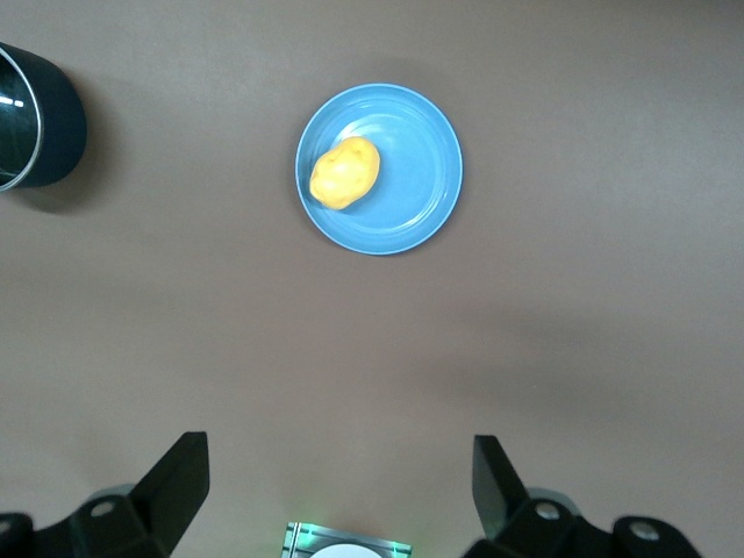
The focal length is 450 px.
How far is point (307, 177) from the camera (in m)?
0.544
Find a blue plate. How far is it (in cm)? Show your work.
Location: (412, 198)
Edges: (319, 109), (438, 228)
Size in the image = √((438 - 319)² + (228 - 109)²) = 168 px
Real size ≈ 19.9 cm
Distance = focal length × real size / size in the image = 450 × 19.9 / 168 = 53.3 cm
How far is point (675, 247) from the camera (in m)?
0.566
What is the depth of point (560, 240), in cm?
56.8
